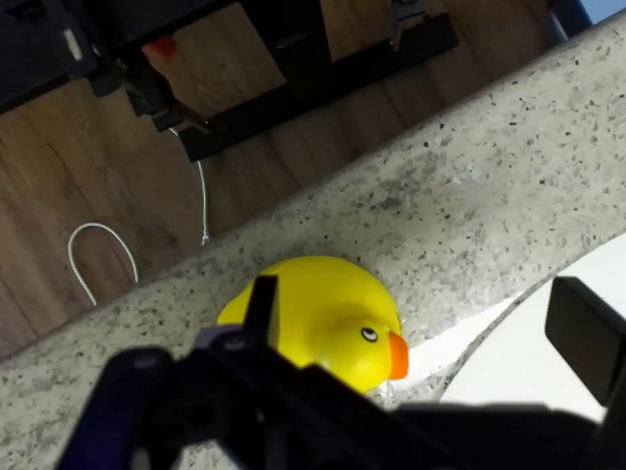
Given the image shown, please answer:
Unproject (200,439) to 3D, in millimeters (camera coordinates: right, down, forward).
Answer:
(-26, 48, 116)

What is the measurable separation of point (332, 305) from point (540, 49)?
111.6 cm

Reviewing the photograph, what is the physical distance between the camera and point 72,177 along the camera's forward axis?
44.22 inches

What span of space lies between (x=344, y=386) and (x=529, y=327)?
21.0 cm

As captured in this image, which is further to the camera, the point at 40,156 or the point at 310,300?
the point at 40,156

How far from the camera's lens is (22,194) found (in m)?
1.13

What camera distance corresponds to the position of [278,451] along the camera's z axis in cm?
9.8

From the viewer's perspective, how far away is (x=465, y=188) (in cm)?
26.4

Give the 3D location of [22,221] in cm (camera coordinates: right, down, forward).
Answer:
(-65.6, -3.1, 113.6)

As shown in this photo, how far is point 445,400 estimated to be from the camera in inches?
10.73

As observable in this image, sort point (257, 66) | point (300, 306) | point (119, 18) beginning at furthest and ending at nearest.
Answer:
1. point (257, 66)
2. point (119, 18)
3. point (300, 306)

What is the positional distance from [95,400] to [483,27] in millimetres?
1220

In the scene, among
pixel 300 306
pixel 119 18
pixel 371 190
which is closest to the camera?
pixel 300 306

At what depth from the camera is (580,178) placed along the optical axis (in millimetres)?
260

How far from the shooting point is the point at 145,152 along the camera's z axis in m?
1.11

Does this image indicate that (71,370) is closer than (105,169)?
Yes

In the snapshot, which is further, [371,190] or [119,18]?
[119,18]

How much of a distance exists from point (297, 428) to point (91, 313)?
0.22 meters

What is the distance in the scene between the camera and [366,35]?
1.13 m

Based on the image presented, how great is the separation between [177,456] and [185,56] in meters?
1.13

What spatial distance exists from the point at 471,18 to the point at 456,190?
1016 mm

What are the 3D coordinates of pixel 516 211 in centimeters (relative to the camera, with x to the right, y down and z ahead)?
(10.7, -1.2, 26.3)

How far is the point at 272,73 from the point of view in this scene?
1.11 meters
